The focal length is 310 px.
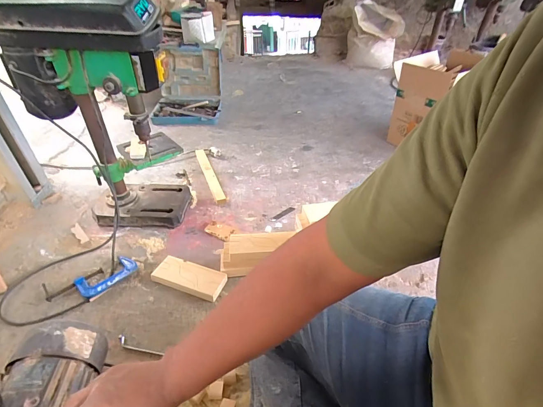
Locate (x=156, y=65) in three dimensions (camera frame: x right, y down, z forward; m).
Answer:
(-0.277, -0.331, 0.746)

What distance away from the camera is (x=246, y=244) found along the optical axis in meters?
0.797

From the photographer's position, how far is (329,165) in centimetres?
120.9

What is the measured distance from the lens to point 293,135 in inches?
54.50

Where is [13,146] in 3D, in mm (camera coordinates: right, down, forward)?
(-784, -175, 944)

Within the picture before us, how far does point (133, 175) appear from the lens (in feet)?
3.790

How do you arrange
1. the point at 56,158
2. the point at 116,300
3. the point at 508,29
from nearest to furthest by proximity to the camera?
the point at 116,300
the point at 56,158
the point at 508,29

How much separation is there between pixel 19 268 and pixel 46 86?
48.3 cm

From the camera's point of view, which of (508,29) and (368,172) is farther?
(508,29)

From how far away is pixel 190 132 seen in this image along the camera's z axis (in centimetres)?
144.6

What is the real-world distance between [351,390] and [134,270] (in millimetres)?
629

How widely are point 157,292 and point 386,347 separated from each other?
1.840 feet

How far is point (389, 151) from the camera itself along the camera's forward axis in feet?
4.205

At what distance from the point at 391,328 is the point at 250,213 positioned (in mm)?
624

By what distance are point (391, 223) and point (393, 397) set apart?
0.245 m

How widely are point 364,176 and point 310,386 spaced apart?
0.818 meters

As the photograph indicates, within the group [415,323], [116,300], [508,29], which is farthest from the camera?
[508,29]

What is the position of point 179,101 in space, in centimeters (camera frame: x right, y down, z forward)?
(-49.7, -54.7, 167.4)

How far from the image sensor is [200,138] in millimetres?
1401

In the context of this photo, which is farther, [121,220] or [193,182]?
[193,182]

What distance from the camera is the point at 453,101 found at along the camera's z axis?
0.233 m

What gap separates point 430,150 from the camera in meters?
0.250
